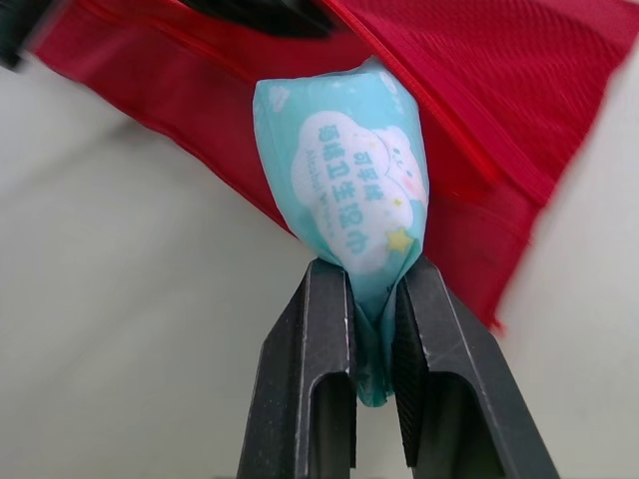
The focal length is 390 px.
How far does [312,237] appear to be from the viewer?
7.7 centimetres

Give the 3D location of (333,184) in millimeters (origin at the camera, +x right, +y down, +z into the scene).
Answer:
(2, -10, 74)

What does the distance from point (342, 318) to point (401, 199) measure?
1.00 inches

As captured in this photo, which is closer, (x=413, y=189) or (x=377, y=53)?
(x=413, y=189)

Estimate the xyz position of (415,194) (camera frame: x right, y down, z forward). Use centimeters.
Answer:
(1.9, -0.9, 7.7)

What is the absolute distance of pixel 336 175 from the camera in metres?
0.075

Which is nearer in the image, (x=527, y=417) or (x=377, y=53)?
(x=527, y=417)

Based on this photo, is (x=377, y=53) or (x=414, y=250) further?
(x=377, y=53)

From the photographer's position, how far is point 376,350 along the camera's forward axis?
0.075 meters

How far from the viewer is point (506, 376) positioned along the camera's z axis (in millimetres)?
58

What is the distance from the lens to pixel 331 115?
0.268 feet

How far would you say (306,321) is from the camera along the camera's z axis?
64 mm

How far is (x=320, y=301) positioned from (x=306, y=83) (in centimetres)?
5.3

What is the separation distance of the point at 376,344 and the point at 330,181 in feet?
0.107

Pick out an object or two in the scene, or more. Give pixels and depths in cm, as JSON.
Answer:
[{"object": "wipe packet", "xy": [344, 180], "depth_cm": 7.4}]

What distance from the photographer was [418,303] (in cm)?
6.6

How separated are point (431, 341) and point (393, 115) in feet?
0.163

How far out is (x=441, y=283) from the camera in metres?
0.071
